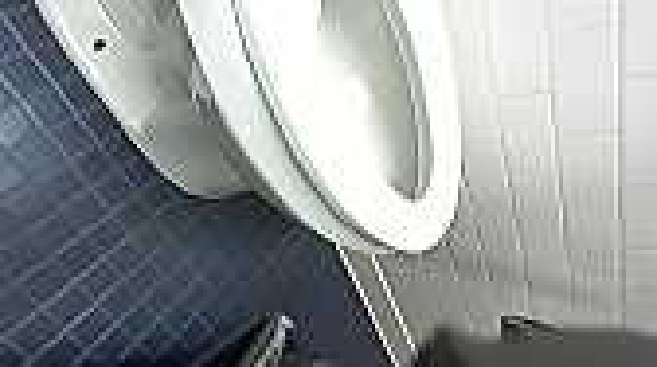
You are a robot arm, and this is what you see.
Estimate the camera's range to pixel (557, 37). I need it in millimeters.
about 477 mm
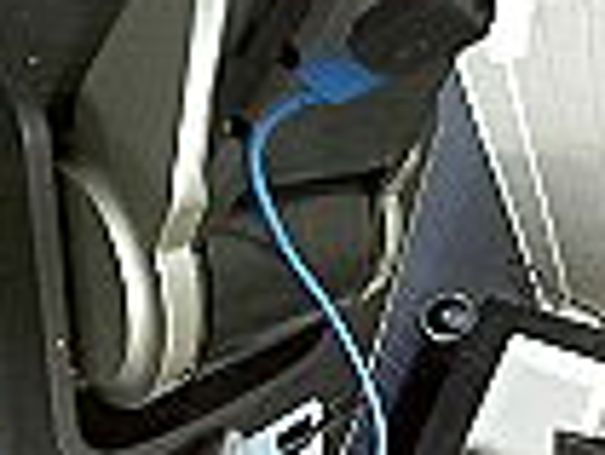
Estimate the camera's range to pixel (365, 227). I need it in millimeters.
about 290 mm
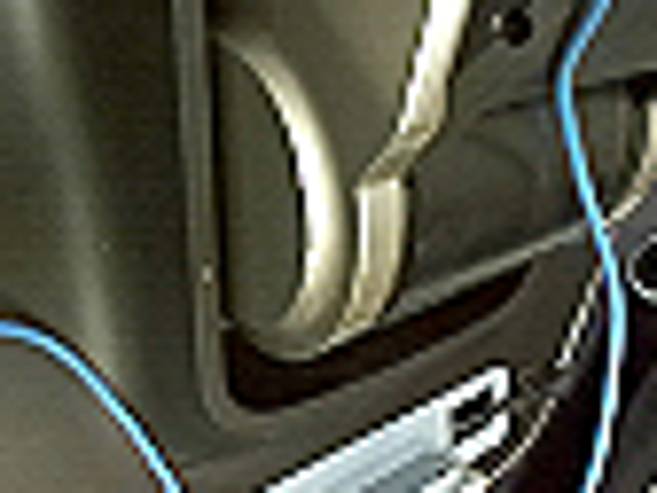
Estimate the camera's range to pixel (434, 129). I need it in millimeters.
about 188 mm
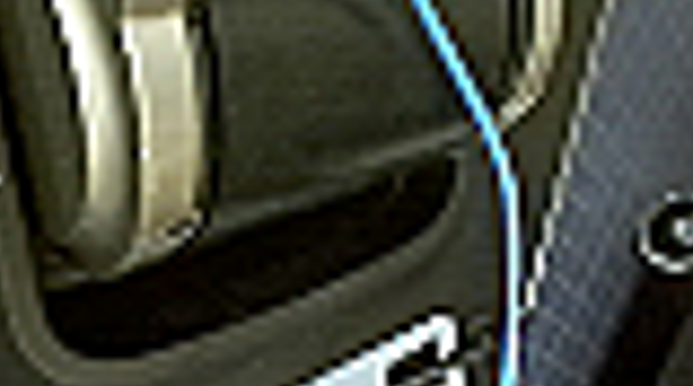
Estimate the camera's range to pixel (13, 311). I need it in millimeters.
about 230 mm
